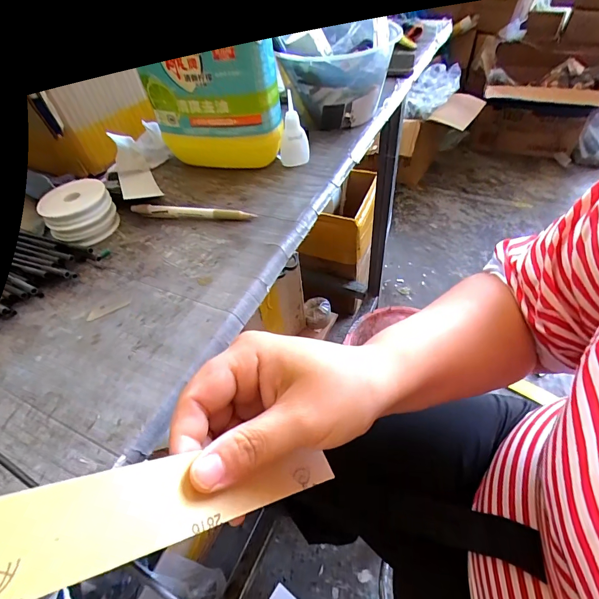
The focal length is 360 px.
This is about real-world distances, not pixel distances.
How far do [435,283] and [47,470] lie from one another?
1.412 m

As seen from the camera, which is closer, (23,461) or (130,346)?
(23,461)

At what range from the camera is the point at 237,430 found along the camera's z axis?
15.9 cm

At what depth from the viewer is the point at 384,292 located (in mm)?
1400

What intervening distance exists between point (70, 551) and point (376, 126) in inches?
21.14

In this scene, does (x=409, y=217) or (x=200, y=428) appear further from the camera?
(x=409, y=217)

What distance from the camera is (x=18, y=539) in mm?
110

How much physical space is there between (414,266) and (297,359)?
4.639ft

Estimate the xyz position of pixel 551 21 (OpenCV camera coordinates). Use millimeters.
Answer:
(1431, -1579, 2049)

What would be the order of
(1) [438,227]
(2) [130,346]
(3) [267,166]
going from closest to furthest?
1. (2) [130,346]
2. (3) [267,166]
3. (1) [438,227]

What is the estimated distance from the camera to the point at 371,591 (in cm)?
79.9

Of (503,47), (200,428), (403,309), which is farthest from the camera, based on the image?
(503,47)

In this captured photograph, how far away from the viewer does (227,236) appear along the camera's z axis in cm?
35.7

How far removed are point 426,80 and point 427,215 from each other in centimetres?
80.5

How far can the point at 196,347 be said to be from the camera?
27.5cm

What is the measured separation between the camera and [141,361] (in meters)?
0.269

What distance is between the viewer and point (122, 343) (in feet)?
0.925

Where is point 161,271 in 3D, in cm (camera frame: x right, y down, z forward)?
(-12.7, -2.6, 33.3)

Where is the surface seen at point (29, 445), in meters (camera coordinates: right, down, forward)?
(-0.177, 0.096, 0.236)

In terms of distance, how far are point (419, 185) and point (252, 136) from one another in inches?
72.07

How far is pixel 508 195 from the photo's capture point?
1817mm

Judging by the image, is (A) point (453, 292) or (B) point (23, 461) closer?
(B) point (23, 461)

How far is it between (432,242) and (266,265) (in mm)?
1460
